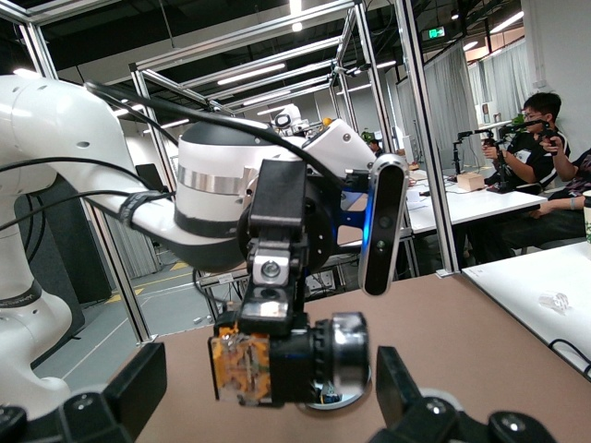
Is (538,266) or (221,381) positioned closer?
(221,381)

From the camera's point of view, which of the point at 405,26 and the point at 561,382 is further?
the point at 405,26

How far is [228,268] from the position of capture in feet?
1.133

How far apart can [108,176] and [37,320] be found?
408 mm

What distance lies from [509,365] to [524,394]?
0.088 m

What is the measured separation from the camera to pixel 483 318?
92.2cm

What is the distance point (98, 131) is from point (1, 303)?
15.41 inches

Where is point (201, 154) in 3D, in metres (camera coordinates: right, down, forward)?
(-0.079, -0.056, 0.293)

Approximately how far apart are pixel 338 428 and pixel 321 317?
47.7 centimetres

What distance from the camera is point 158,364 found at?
14.3 cm

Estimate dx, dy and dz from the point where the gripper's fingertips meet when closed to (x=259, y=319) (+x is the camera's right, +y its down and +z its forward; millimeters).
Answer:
(-10, -7, 31)

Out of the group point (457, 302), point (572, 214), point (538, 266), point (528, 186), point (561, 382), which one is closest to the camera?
point (561, 382)

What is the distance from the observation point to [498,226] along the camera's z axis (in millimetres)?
2059

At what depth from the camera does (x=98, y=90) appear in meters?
0.357

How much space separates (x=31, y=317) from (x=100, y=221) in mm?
651

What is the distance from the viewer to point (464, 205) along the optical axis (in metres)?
2.192

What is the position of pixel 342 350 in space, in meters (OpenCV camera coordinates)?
(0.024, 0.069, 0.193)

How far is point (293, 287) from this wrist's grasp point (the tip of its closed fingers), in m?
0.056

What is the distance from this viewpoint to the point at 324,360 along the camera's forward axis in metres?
0.193

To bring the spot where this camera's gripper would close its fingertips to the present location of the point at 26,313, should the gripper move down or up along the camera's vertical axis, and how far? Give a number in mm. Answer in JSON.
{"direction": "down", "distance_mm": 95}

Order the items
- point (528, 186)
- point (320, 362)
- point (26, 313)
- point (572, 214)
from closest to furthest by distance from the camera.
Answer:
point (320, 362) < point (26, 313) < point (572, 214) < point (528, 186)

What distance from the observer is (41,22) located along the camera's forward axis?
1117mm

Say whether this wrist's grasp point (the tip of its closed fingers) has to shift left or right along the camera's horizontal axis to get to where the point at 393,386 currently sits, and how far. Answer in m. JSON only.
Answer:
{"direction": "right", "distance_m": 0.043}

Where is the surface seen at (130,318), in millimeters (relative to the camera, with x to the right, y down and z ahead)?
(-615, 353, 1308)

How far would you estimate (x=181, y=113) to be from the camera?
0.264 metres

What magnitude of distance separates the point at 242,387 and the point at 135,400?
0.088 metres
